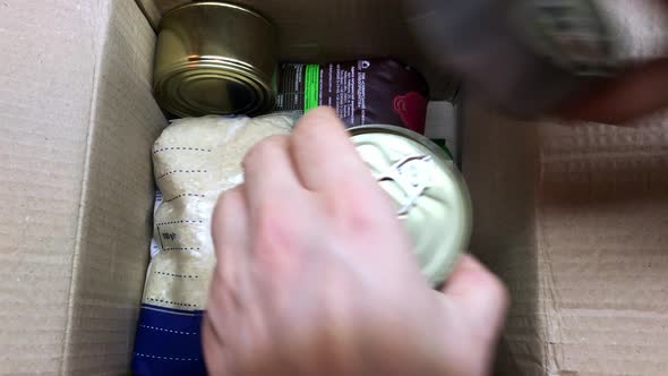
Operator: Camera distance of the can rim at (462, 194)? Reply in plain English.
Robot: I'd estimate 14.6 inches.
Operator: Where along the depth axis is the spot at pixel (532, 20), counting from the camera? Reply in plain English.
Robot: About 12.7 inches from the camera.
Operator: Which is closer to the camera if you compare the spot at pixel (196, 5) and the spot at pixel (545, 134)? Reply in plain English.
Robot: The spot at pixel (545, 134), it seems.
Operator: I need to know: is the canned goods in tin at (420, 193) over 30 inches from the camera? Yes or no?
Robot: No.
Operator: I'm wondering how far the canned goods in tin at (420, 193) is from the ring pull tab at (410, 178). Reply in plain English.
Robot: It comes to 0.3 inches.
